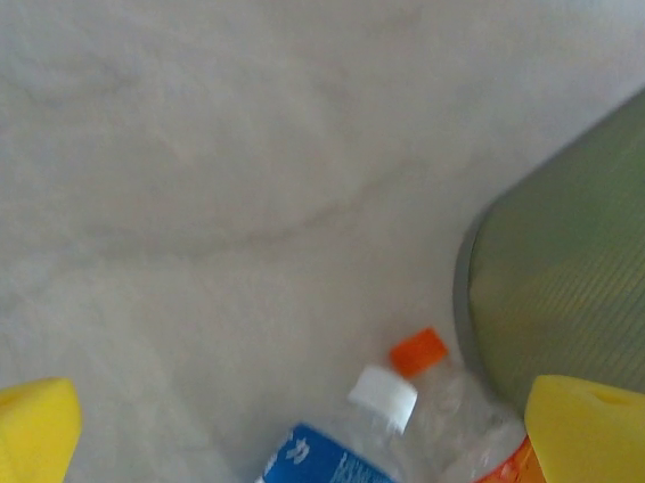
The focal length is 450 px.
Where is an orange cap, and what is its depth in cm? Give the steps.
Pixel: (413, 355)
Endpoints: (394, 368), (439, 338)
Apparent span = sqrt((439 - 394)^2 + (368 - 338)^2) = 54 px
True span: about 3.0 cm
Depth = focal length * true span / apparent span = 450 * 3.0 / 54 = 25.0 cm
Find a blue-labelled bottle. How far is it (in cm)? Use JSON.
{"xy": [336, 460], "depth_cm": 18.9}
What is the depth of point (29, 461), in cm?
7.6
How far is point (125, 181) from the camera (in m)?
0.266
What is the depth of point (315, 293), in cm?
27.0
